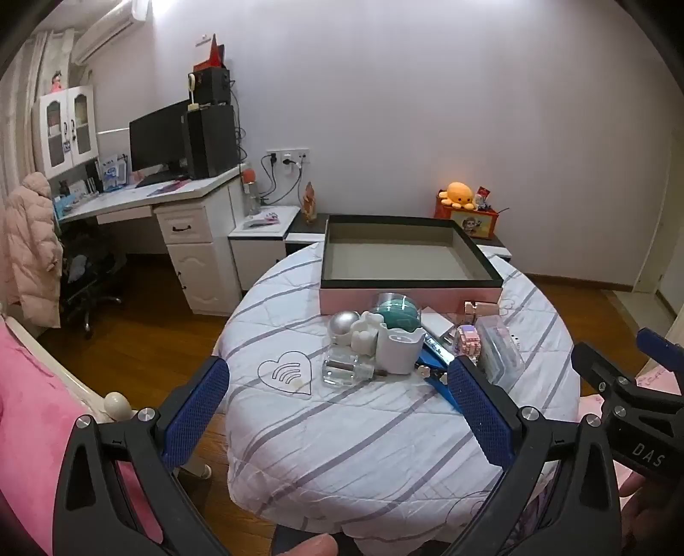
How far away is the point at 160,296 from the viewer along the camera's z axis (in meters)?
1.504

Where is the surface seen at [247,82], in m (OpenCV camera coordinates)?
(-0.483, -1.096, 1.083)

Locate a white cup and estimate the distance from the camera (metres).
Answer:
(400, 348), 0.274 metres

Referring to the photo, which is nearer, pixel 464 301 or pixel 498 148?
pixel 464 301

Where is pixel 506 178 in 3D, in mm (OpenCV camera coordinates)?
(1031, -623, 1252)

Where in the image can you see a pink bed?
(30, 428)

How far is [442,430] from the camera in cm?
22.3

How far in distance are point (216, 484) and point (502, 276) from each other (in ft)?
3.535

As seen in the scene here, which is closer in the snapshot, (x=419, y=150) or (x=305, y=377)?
(x=305, y=377)

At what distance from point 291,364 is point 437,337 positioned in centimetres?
18.6

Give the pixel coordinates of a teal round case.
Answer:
(396, 319)

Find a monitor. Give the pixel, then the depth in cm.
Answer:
[158, 141], 113.4 cm

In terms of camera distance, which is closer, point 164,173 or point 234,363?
point 234,363

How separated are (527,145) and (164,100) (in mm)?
2269

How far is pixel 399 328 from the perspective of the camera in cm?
30.8

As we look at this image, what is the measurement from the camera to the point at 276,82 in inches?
42.75

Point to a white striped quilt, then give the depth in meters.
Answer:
(343, 437), 0.225 meters

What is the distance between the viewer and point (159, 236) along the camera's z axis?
68.04 inches

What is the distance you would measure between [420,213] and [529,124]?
93.9cm

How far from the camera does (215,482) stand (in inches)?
26.28

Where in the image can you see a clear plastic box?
[500,348]

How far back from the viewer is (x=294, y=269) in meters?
0.469

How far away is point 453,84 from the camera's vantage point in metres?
1.000
